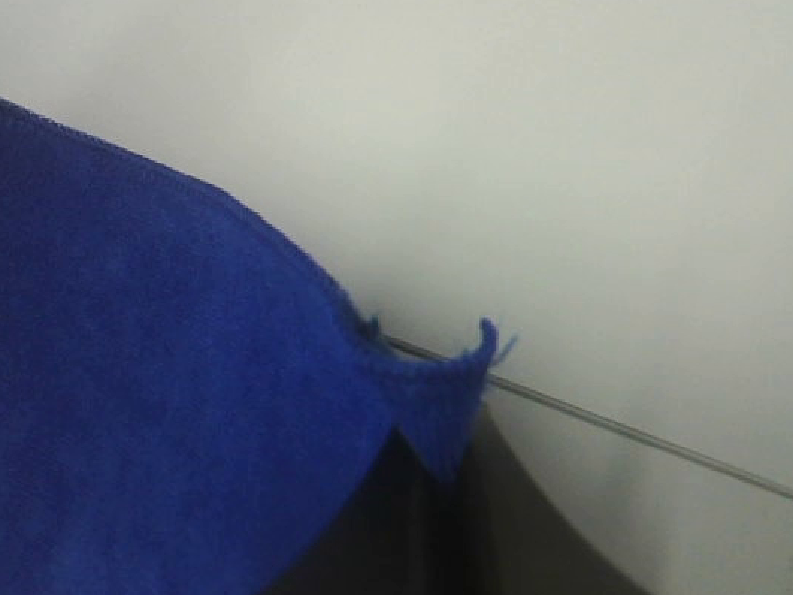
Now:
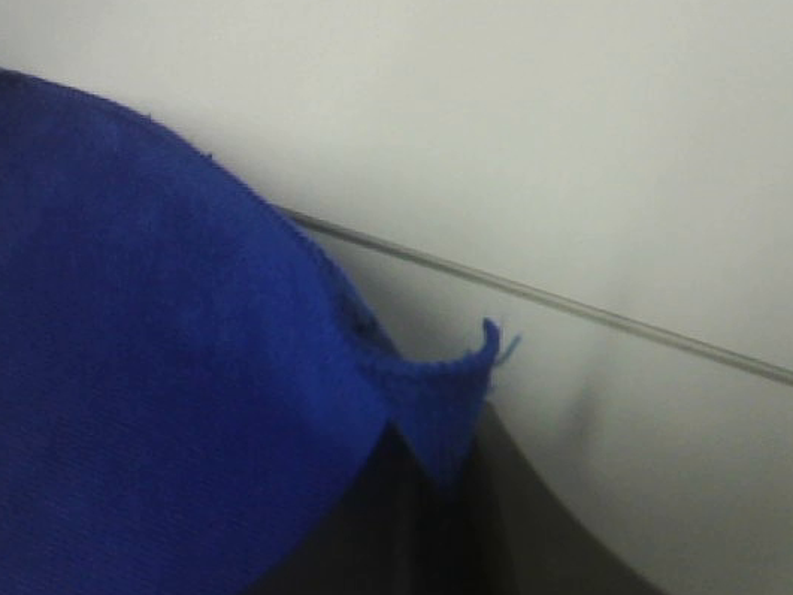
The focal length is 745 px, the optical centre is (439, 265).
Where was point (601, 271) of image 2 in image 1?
[573, 362]
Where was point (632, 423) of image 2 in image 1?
[593, 481]
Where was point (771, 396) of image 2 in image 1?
[696, 463]
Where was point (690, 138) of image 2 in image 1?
[643, 259]
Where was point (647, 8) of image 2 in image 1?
[613, 152]
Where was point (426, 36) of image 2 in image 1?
[442, 167]
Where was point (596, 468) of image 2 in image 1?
[566, 514]
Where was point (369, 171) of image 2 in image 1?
[397, 276]
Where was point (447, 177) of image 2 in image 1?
[457, 283]
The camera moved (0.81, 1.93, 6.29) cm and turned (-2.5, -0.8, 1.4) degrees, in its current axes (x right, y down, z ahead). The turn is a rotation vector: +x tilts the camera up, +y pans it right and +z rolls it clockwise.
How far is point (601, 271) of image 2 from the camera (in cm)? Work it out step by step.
Same point in image 1: (573, 362)
Lens distortion: small
Corrected for the turn = (573, 362) rotated by (2.5, 0.8, -1.4) degrees = (585, 326)
Disparity in y = 326 − 271 = 55 px
Pixels from centre = 326 − 265 = 61 px
Depth = (focal length × move down − pixels from centre × move ahead) ÷ disparity = (745 × 1.93 − 61 × 6.29) ÷ 55 = (1437.85 − 383.69) ÷ 55 = 1054.16 ÷ 55 = 19.2 cm
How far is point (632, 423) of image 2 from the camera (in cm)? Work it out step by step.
Same point in image 1: (593, 481)
Lens distortion: small
Corrected for the turn = (593, 481) rotated by (2.5, 0.8, -1.4) degrees = (607, 443)
Disparity in x = 607 − 632 = -25 px
Pixels from centre = 607 − 439 = 168 px
Depth = (focal length × move right − pixels from centre × move ahead) ÷ disparity = (745 × 0.81 − 168 × 6.29) ÷ (-25) = (603.45 − 1056.72) ÷ (-25) = -453.27 ÷ (-25) = 18.1 cm
